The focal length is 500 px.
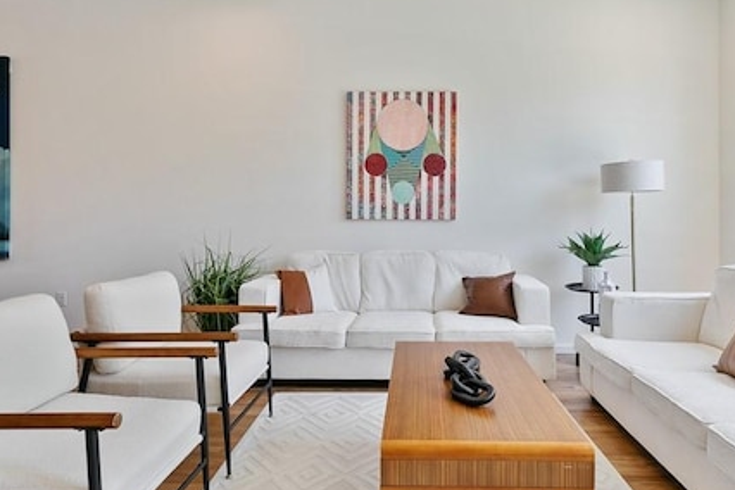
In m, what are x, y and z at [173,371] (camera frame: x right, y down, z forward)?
(-0.85, 0.56, 2.29)

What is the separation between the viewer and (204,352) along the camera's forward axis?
1.98m

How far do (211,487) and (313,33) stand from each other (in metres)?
3.27

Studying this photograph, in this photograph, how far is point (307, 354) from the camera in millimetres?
3250

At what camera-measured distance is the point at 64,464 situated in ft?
4.73

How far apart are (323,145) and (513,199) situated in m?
1.60

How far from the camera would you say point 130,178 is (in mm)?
4161

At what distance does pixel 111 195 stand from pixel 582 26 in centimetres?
406

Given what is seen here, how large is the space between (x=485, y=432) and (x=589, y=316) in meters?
2.33

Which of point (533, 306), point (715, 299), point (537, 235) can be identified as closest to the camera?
point (715, 299)

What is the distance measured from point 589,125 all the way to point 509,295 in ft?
5.29

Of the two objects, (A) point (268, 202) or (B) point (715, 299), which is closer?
(B) point (715, 299)

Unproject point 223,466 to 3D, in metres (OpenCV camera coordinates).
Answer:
(-0.64, 1.00, 2.35)

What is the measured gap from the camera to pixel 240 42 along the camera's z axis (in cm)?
402

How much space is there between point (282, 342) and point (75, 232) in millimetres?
2225

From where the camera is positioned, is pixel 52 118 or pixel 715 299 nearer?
pixel 715 299

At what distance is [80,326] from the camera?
4.31m

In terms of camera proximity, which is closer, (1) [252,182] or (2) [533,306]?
(2) [533,306]

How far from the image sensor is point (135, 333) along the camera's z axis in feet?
7.36

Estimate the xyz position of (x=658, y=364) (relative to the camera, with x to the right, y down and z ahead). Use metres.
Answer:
(1.37, 0.56, 2.28)

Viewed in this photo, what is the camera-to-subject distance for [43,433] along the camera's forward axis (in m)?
1.67

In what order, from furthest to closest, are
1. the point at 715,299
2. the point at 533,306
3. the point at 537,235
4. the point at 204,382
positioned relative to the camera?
the point at 537,235 → the point at 533,306 → the point at 715,299 → the point at 204,382

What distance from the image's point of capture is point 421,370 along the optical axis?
6.96 ft
